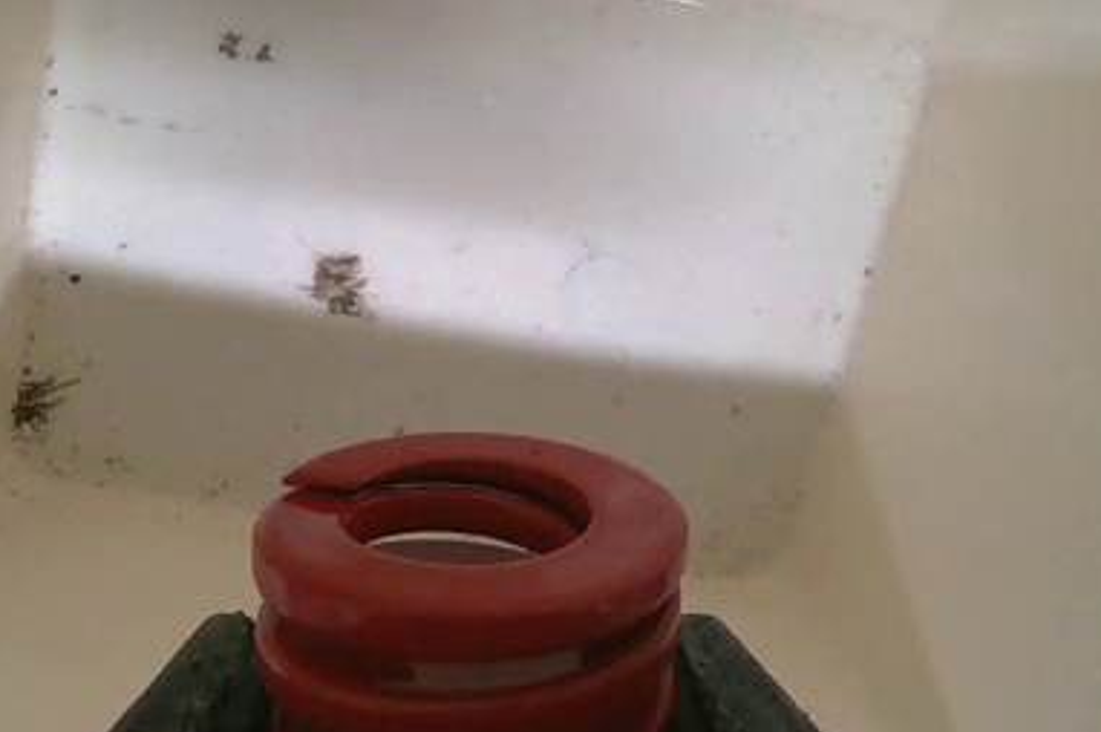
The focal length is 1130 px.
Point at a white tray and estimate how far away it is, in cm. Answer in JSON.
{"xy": [889, 214], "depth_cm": 17.3}
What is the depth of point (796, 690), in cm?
16.1
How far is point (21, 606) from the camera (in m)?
0.151
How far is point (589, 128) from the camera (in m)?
0.166
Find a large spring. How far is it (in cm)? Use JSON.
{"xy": [471, 710], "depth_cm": 7.2}
